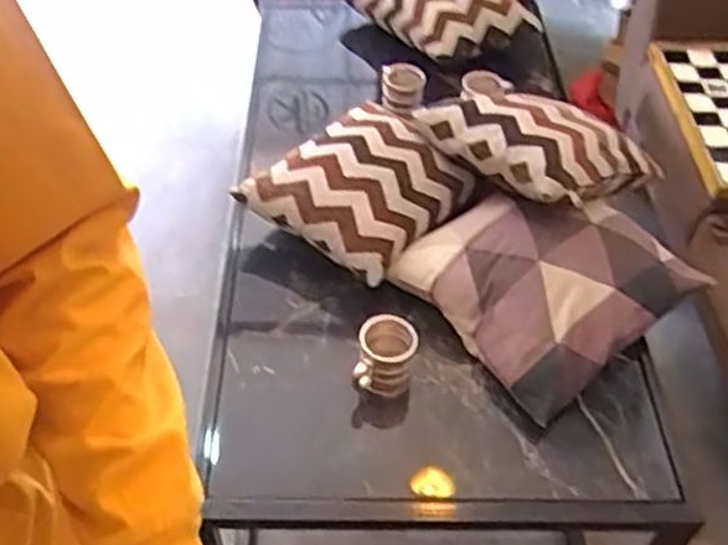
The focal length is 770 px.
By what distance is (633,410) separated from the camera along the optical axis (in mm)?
1076

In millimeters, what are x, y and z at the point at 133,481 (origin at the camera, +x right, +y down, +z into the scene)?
(-121, 110, 404)

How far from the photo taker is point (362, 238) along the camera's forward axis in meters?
1.149

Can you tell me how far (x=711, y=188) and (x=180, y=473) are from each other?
4.440ft

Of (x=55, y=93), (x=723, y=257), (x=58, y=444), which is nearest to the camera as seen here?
(x=55, y=93)

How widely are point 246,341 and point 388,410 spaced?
0.756 ft

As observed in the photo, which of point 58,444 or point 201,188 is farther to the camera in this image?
point 201,188

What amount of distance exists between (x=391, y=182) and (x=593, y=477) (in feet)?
1.709

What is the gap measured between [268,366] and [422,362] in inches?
8.80

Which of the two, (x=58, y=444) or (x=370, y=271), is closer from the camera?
(x=58, y=444)

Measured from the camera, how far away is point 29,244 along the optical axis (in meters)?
0.394

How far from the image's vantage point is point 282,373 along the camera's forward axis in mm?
1106

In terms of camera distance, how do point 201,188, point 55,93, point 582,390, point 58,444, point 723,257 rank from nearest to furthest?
point 55,93 → point 58,444 → point 582,390 → point 723,257 → point 201,188

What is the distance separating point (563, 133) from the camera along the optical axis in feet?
3.847

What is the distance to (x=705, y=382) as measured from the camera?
1.610m

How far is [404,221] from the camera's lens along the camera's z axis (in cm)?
117.4

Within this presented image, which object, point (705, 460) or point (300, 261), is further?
point (705, 460)

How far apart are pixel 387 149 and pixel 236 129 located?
129.2cm

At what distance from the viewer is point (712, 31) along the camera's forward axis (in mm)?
1997

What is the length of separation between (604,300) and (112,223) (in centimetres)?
81.8

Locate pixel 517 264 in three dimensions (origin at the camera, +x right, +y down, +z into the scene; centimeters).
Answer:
(22.1, -1.2, 111.2)

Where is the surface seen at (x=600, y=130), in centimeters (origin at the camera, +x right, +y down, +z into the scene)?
(38.4, -23.0, 125.6)

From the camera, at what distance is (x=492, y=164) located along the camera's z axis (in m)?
1.187
